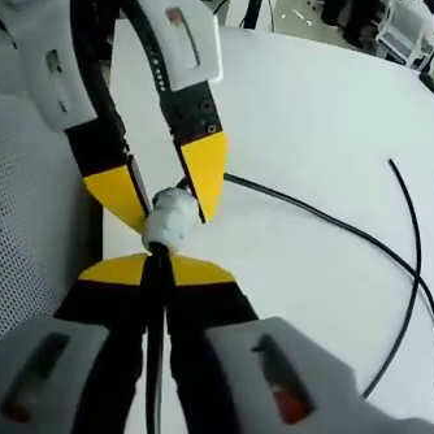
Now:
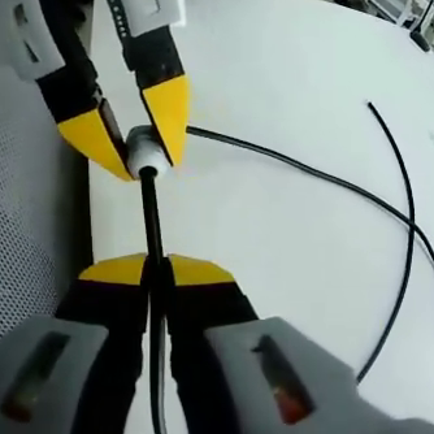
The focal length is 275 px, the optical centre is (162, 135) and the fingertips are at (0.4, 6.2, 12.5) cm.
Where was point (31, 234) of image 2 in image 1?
[40, 260]
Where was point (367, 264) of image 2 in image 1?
[373, 309]
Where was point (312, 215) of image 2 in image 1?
[324, 261]
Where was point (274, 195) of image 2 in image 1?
[289, 240]
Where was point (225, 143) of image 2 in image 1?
[244, 187]
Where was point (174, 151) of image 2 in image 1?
[207, 206]
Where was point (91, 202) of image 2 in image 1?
[104, 235]
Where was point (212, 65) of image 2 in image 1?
[232, 110]
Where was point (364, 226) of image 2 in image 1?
[373, 273]
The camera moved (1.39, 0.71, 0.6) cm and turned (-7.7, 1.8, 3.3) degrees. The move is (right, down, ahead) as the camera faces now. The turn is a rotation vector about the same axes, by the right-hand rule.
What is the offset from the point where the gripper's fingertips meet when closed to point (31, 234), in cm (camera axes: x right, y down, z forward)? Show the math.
Same point in image 1: (40, 260)
Lens distortion: too large to triangulate
Depth by eye ≈ 18.5 cm
Right of the camera ≈ -10.0 cm
Down from the camera ≈ 7.6 cm
Offset = (right, down, depth) − fingertips = (-10.0, 7.6, 18.5) − (0.4, 6.2, 12.5) = (-10.4, 1.4, 6.0) cm
Between the fingers? no
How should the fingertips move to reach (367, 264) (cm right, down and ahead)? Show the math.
Same point in image 1: (373, 309)
Lens distortion: too large to triangulate
Depth by eye ≈ 19.3 cm
Right of the camera ≈ 20.3 cm
Down from the camera ≈ 12.8 cm
Offset = (right, down, depth) − fingertips = (20.3, 12.8, 19.3) − (0.4, 6.2, 12.5) = (19.9, 6.6, 6.8) cm
Between the fingers? no
